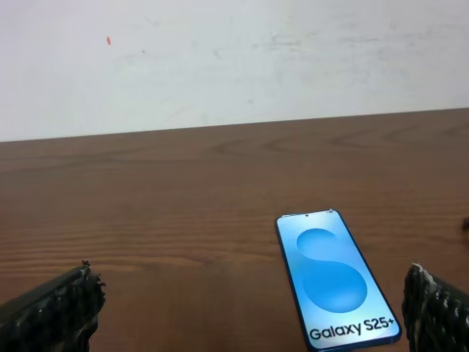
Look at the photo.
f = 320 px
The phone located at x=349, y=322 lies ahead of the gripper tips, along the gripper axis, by 106 millimeters.
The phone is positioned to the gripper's right.
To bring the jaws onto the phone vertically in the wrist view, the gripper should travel 145 millimeters down.
